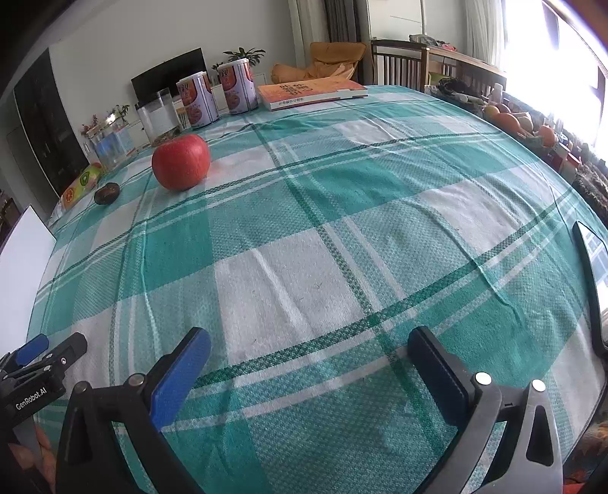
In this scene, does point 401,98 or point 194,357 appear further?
point 401,98

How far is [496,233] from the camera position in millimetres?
143

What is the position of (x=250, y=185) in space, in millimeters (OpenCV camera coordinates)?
(-55, -73, 212)

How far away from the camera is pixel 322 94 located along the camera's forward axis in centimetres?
36.3

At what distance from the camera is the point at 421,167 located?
0.205 metres

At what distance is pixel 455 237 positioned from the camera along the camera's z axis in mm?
146

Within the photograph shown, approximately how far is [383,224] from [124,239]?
0.251 metres

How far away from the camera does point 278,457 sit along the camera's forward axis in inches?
3.12

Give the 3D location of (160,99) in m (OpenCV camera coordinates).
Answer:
(-0.304, -0.334, 0.324)

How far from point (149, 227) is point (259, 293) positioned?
0.152m

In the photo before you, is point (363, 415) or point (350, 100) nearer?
point (363, 415)

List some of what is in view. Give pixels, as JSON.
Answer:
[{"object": "dark tablet", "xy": [595, 289]}]

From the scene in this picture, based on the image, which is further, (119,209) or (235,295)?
(119,209)

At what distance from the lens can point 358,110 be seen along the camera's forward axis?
32.6cm

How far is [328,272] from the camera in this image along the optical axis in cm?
14.1

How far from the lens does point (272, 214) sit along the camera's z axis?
181 mm

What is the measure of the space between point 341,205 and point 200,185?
0.504 feet

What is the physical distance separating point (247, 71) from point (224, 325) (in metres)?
0.469
